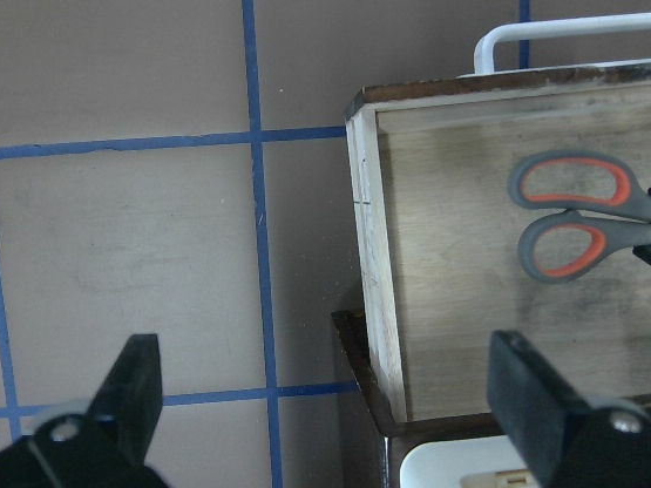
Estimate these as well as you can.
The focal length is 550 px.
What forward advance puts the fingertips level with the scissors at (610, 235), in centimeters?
About 22.0 centimeters.

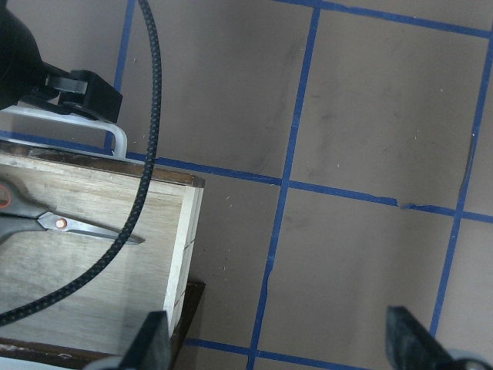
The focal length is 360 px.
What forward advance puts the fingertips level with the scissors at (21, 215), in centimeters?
About 18.3 centimeters.

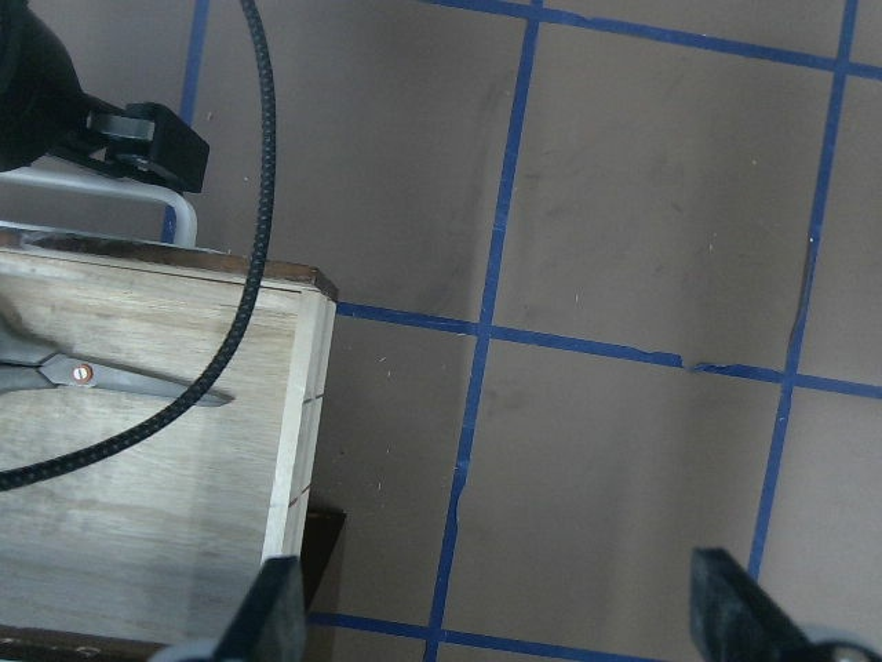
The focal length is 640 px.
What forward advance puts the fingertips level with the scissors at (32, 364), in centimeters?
About 20.3 centimeters.

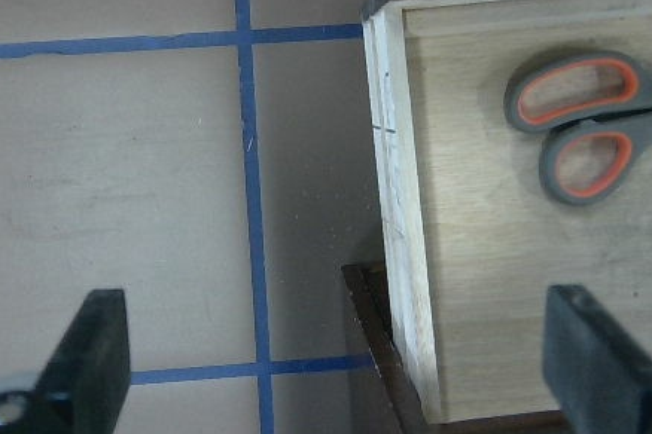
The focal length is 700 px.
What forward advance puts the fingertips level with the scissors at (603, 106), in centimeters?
About 20.5 centimeters.

